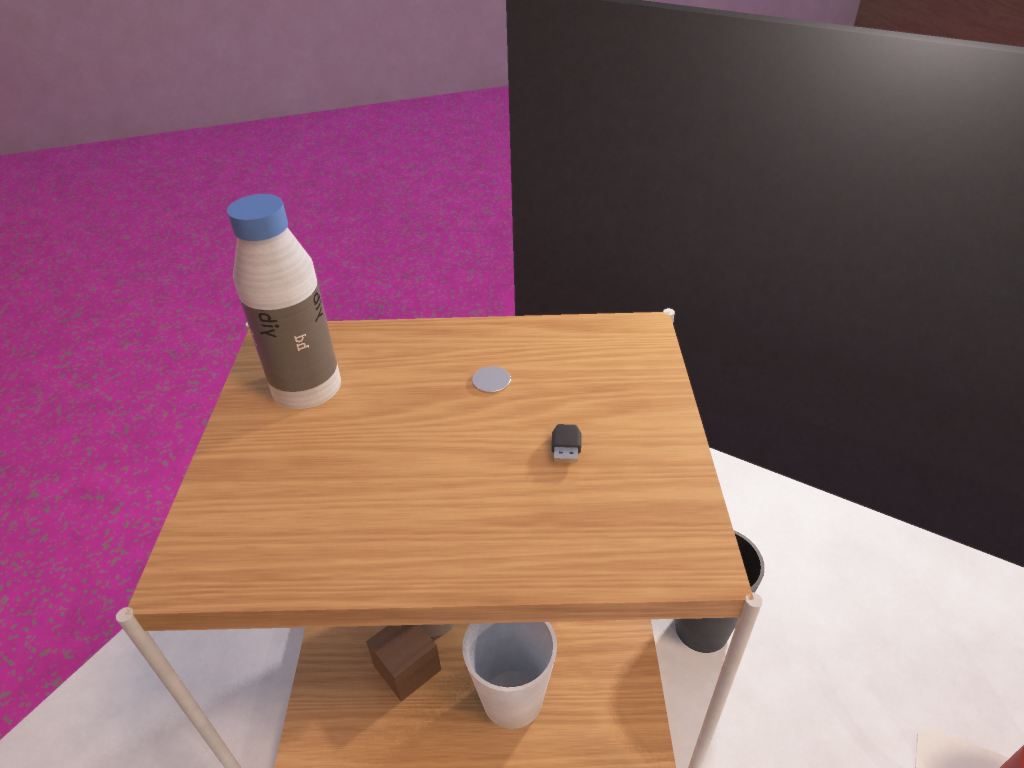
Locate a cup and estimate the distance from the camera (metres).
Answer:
(510, 667), 0.613 metres

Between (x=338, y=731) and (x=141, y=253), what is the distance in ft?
7.666

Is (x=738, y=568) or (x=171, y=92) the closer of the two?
(x=738, y=568)

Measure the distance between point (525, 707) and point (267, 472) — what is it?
27.7cm

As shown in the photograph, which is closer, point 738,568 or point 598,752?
point 738,568

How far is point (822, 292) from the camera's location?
0.885 meters

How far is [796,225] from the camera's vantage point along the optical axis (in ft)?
2.800

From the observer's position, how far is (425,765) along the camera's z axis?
56.4 centimetres

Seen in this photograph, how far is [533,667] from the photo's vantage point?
1.970ft

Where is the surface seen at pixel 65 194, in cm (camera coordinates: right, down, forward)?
(-176.0, -74.7, 284.7)

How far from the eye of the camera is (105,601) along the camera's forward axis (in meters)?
1.464

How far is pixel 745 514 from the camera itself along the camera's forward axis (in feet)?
2.488

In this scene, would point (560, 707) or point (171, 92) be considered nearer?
point (560, 707)

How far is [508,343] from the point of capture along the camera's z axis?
1.693ft

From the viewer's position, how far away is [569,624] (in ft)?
2.137

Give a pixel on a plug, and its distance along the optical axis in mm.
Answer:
(566, 443), 429 mm

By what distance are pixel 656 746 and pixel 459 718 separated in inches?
6.25

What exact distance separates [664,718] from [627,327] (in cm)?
32.1

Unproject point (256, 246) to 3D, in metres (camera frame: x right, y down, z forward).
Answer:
(-0.142, -0.076, 0.401)
